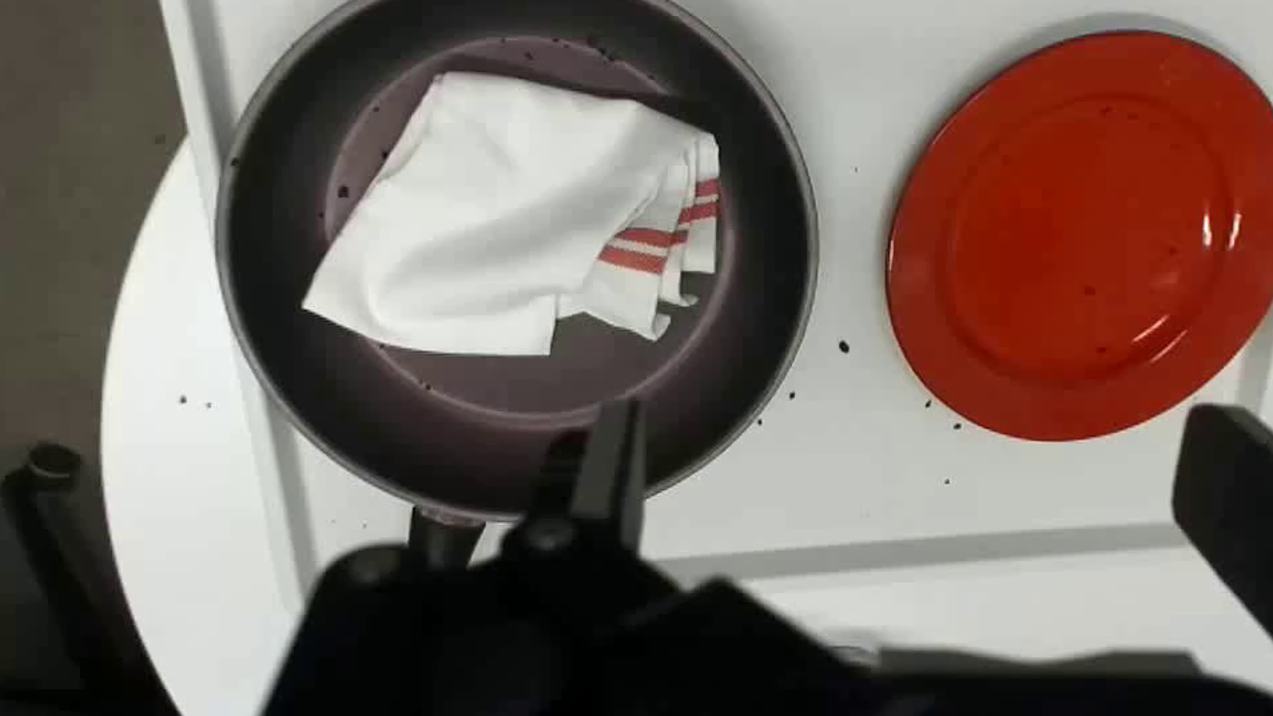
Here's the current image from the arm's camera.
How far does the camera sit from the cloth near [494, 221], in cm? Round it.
54
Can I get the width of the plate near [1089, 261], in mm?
259
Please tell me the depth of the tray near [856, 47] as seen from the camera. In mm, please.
552
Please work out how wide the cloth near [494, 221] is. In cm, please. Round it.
19
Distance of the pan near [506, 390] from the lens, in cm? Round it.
60
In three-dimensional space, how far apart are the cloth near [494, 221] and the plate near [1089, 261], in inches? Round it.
14
